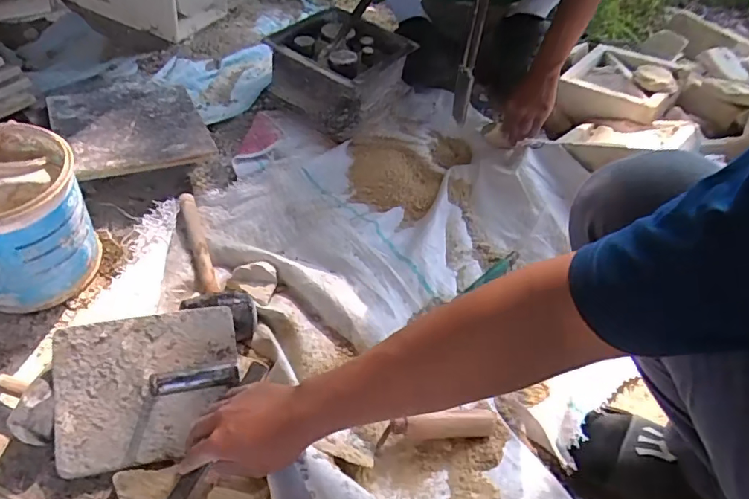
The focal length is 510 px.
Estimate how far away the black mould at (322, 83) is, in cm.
111.1
